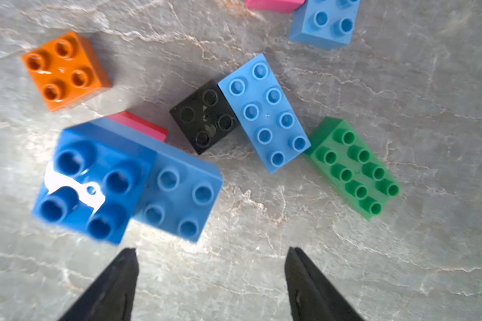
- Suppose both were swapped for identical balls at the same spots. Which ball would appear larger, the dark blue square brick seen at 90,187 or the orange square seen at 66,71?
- the dark blue square brick
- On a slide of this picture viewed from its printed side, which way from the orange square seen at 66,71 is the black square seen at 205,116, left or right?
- right
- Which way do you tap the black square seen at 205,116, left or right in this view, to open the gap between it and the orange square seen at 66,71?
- right
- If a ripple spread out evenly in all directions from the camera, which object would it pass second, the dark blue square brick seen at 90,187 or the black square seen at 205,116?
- the black square
